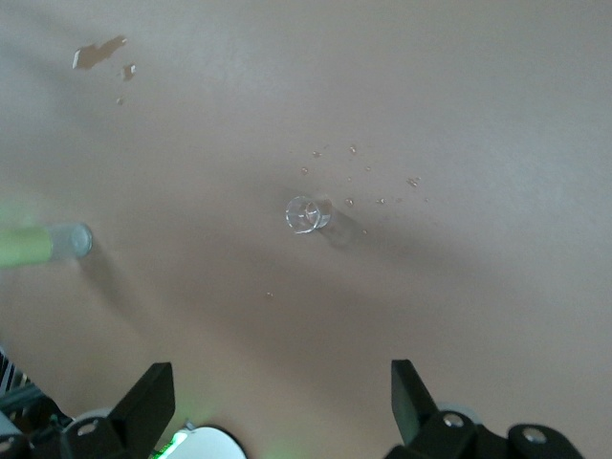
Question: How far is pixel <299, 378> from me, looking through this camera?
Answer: 60.0 cm

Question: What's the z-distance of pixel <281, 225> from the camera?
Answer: 58.8 cm

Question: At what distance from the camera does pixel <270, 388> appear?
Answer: 62.4 cm

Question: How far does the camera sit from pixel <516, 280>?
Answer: 46.7 cm

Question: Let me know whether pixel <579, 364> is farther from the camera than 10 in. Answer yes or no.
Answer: Yes

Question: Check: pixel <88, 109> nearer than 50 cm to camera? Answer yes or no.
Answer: No

